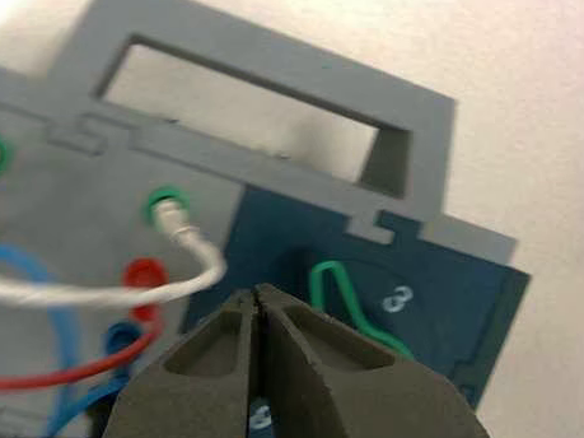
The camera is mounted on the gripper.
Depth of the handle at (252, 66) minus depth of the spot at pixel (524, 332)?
-15.3 cm
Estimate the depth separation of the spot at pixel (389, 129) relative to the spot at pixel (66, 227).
3.2 cm
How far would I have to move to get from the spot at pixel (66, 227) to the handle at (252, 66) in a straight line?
7.5 cm
